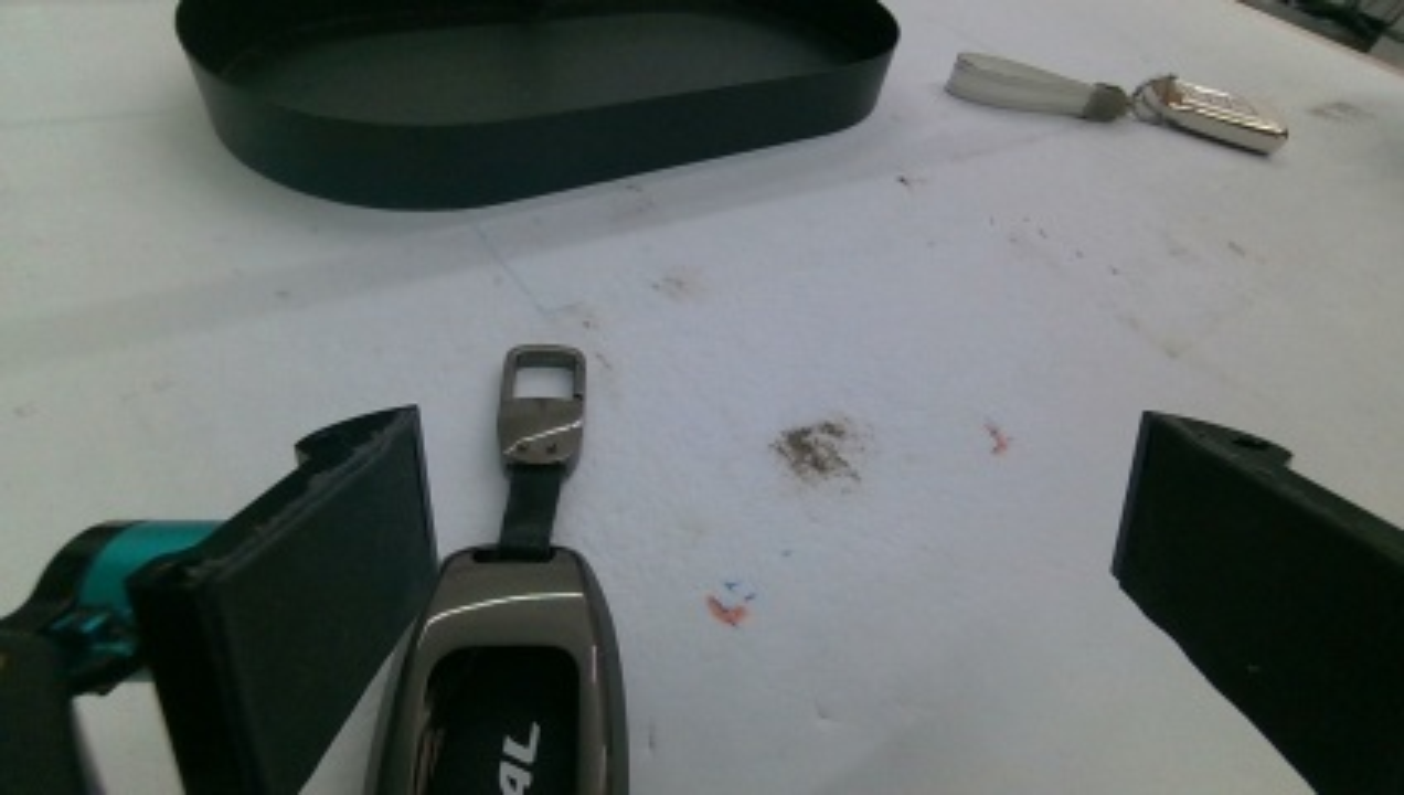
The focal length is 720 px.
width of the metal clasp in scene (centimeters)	2.0
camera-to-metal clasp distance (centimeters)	17.7
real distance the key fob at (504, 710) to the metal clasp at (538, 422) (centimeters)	7.0
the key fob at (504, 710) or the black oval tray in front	key fob
